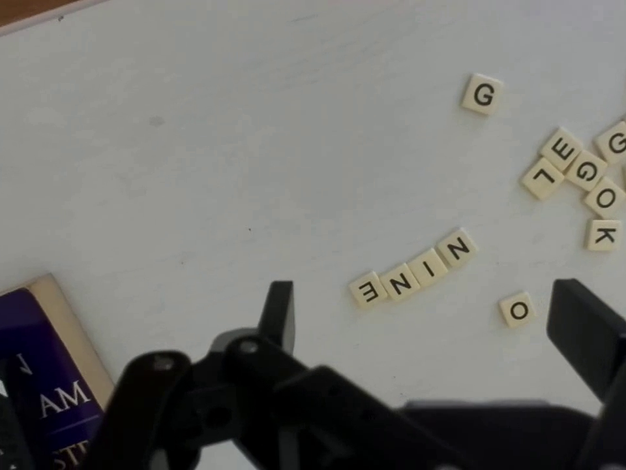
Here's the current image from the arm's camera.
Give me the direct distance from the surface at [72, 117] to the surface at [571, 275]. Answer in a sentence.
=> The straight-line distance between the surface at [72, 117] and the surface at [571, 275] is 305 millimeters.
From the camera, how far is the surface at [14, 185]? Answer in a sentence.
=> The z-distance from the camera to the surface at [14, 185] is 282 millimeters.
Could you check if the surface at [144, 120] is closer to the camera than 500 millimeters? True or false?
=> True
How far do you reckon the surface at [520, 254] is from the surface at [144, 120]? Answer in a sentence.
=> The vector from the surface at [520, 254] to the surface at [144, 120] has a length of 232 millimeters.
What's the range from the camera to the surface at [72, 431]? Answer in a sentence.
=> Seen from the camera, the surface at [72, 431] lies at a depth of 287 millimeters.
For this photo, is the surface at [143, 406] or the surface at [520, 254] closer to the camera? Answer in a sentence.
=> Of the surface at [143, 406] and the surface at [520, 254], the one in front from the camera's view is the surface at [143, 406].
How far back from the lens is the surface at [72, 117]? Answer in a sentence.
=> The camera sees the surface at [72, 117] at a depth of 273 millimeters.
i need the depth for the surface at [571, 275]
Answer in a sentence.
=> Measured from the camera, the surface at [571, 275] is 285 millimeters away.
